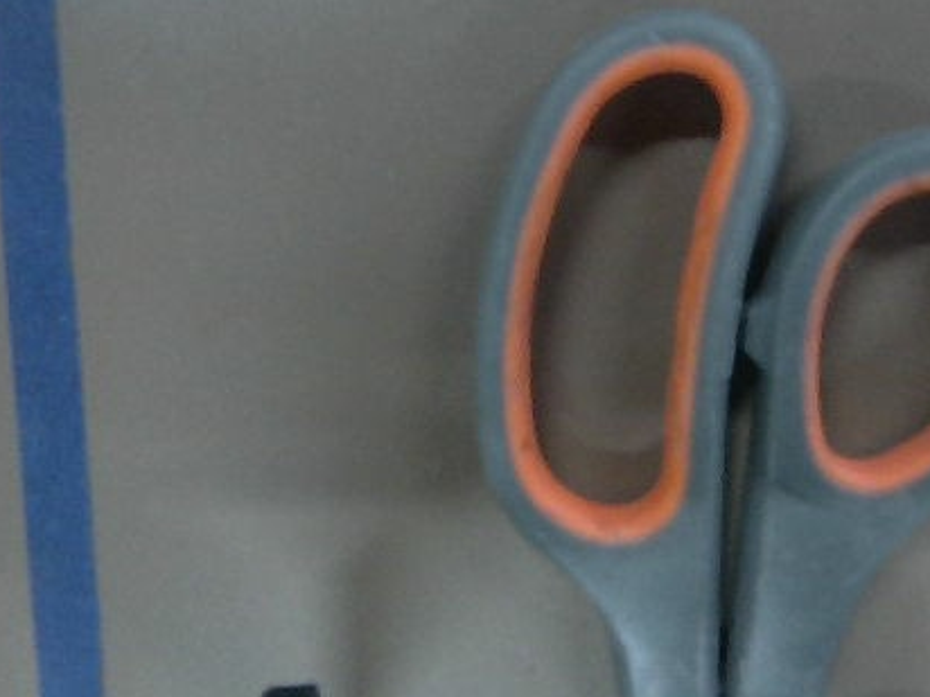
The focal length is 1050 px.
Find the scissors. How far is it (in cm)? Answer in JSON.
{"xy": [723, 682], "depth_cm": 14.4}
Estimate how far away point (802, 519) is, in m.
0.138
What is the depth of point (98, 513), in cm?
15.1
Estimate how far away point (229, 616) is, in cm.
15.2
